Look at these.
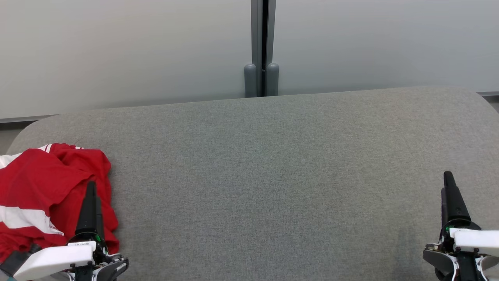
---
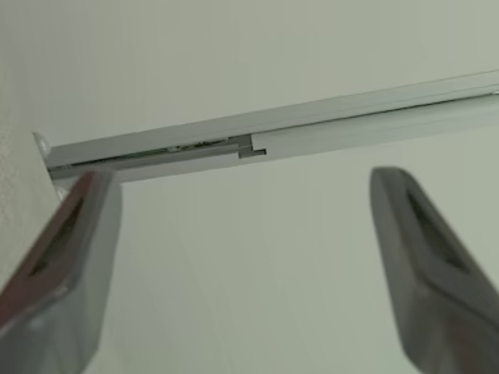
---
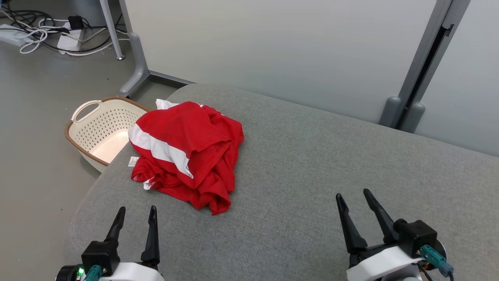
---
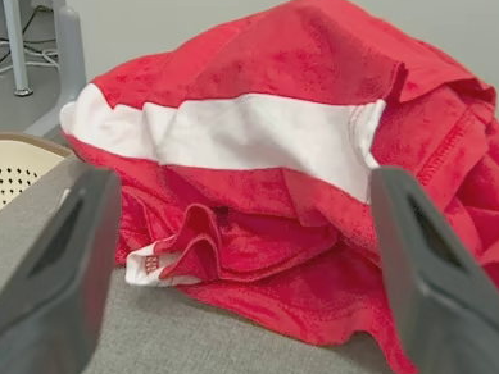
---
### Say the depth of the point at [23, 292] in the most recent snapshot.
81 mm

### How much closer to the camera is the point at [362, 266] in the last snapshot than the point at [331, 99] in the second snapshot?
495 mm

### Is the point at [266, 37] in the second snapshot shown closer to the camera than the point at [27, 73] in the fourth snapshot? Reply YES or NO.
YES

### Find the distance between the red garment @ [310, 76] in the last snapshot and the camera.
267 mm

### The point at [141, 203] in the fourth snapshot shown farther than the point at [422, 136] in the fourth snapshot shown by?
49 mm

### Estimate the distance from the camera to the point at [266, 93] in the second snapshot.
737 mm

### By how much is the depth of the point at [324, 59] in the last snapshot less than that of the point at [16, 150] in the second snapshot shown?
115 mm

